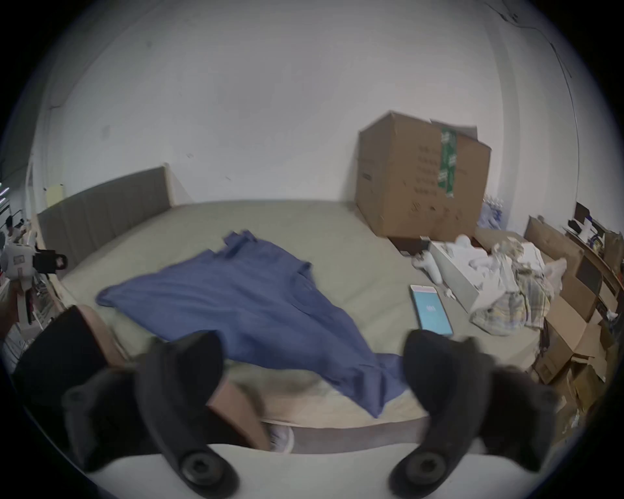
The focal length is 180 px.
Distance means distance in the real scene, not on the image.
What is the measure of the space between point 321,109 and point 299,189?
58.5 cm

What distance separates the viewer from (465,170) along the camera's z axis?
1.846 ft

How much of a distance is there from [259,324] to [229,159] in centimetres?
127.1

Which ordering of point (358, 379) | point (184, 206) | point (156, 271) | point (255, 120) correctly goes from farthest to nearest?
point (184, 206)
point (255, 120)
point (156, 271)
point (358, 379)

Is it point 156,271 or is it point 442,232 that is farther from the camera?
point 442,232

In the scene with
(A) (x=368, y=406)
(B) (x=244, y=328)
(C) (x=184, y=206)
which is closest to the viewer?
(A) (x=368, y=406)

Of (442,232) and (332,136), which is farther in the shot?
(332,136)

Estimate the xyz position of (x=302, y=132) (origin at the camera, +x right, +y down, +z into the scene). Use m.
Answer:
(-0.061, -0.787, 1.079)

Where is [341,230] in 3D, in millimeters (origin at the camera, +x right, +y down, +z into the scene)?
(125, -84, 780)

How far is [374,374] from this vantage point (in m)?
0.230

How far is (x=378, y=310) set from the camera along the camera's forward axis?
1.229 ft

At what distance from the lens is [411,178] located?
61.7cm

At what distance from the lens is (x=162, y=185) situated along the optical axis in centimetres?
112.2

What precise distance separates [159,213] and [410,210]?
64.28 inches

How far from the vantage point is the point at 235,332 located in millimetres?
303

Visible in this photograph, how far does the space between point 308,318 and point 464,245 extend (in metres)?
0.551

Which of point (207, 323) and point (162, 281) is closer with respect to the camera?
point (207, 323)

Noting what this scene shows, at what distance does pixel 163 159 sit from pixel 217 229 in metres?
1.156

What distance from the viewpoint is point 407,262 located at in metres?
0.553

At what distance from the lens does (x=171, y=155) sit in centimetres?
111.9

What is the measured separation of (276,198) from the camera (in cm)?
130.1

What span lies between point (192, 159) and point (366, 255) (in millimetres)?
1459

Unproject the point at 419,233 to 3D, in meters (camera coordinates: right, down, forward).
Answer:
(0.472, -0.070, 0.721)
